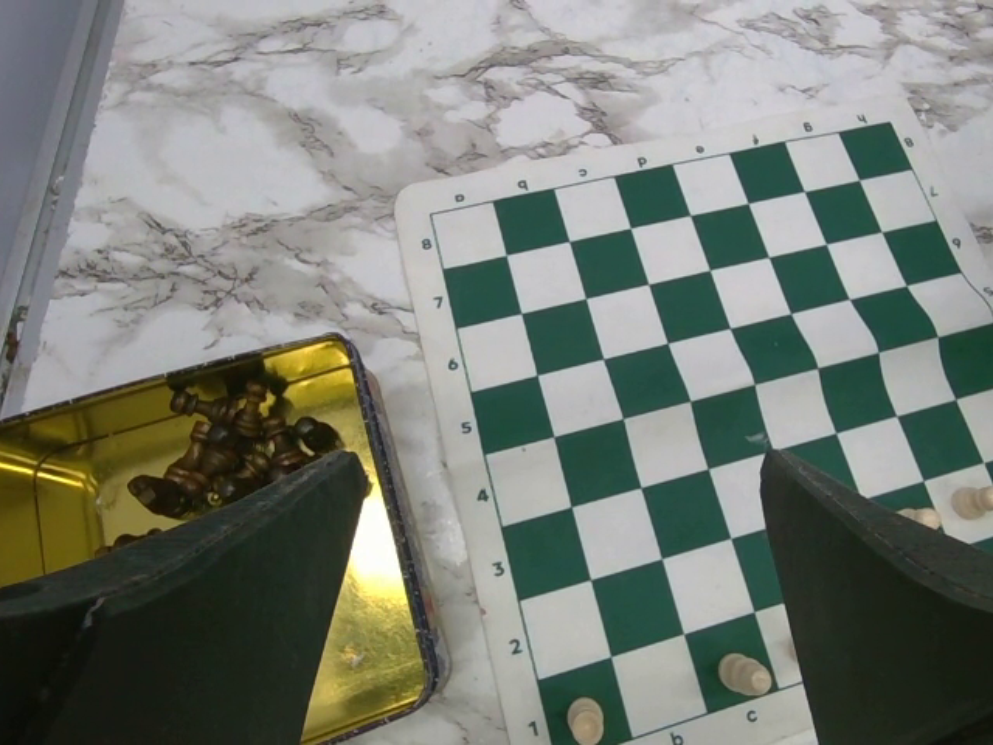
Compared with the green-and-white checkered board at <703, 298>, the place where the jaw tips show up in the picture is lower.
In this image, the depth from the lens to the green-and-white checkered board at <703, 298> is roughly 382 millimetres.
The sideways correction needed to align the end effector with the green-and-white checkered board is 72 millimetres right.
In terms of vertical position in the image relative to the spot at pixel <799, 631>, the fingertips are further up.
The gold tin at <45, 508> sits 301 millimetres from the gripper's fingertips.
